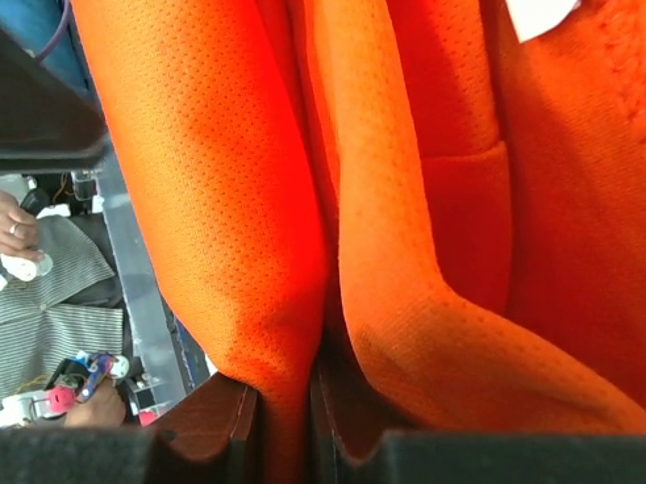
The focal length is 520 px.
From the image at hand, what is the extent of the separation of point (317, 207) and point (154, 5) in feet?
0.163

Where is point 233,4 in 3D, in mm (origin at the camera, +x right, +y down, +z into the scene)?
(-17, -45, 100)

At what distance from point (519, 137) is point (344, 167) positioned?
0.031m

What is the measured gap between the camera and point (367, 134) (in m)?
0.090

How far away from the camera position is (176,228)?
0.100 metres

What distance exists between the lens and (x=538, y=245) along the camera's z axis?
9.6 cm

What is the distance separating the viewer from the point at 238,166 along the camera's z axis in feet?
0.321

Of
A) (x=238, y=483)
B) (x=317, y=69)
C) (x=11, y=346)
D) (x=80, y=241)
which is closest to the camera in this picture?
(x=238, y=483)

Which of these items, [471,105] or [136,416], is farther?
[136,416]

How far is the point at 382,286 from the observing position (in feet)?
0.290

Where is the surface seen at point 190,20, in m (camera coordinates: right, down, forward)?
(-0.025, -0.041, 0.096)

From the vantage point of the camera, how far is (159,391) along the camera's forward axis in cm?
68.4

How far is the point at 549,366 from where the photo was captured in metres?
0.082

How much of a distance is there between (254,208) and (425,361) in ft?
0.137

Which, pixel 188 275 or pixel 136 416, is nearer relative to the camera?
pixel 188 275

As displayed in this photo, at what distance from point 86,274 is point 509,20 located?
1020mm

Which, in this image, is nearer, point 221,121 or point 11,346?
point 221,121

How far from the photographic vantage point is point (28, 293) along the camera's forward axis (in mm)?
931

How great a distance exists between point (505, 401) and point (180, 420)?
54 millimetres

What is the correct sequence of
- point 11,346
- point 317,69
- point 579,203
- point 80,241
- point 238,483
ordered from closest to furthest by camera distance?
point 238,483 < point 579,203 < point 317,69 < point 11,346 < point 80,241

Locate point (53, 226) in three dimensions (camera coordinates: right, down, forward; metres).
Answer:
(-0.530, -0.030, 0.987)

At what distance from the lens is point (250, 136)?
99 mm

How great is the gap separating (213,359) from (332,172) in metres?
0.046
